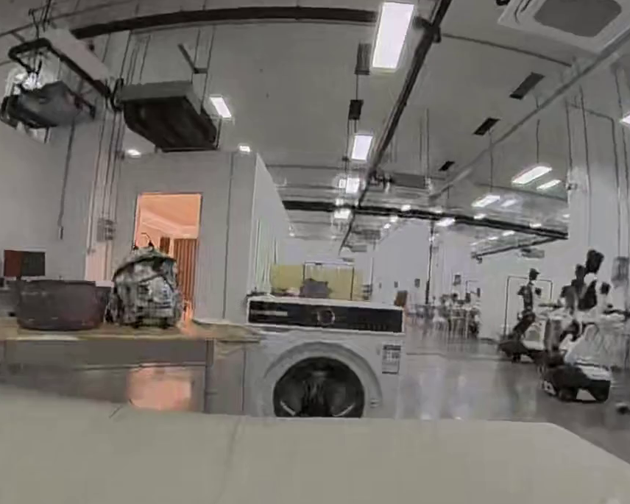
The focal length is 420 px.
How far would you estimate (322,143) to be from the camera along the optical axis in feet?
27.426

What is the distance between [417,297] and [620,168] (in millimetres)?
4336

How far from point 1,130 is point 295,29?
15.152 ft

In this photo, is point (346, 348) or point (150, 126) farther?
point (150, 126)

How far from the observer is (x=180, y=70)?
709.0 centimetres

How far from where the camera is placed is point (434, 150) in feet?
27.100

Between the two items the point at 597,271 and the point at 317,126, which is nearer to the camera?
the point at 597,271

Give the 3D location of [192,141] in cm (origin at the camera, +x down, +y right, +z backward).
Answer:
(-181.1, -191.0, -642.1)

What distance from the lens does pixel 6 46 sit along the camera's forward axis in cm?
421.5

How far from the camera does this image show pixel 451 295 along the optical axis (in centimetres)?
744.6

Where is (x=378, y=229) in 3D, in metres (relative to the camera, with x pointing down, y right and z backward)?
(-0.431, 1.187, -7.830)

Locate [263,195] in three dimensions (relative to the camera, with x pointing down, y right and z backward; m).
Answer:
(-1.013, -0.901, -7.351)

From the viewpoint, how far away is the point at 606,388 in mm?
3413

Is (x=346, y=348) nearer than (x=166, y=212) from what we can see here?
Yes

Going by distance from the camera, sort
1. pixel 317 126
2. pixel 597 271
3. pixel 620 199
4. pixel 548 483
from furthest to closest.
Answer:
pixel 317 126 > pixel 620 199 > pixel 597 271 > pixel 548 483

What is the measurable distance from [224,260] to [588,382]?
528.2 cm

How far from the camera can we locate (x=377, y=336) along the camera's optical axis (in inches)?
59.00

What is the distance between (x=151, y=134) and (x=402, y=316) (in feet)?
18.316

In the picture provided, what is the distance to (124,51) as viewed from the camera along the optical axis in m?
5.665

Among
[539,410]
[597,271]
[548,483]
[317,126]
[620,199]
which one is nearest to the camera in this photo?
[548,483]

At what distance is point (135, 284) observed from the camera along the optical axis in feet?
4.446

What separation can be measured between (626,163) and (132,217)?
8271 millimetres

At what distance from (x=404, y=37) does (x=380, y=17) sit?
0.412m
